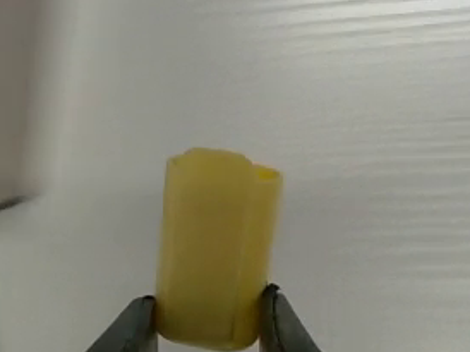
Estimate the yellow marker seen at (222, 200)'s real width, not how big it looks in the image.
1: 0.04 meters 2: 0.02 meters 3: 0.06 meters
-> 2
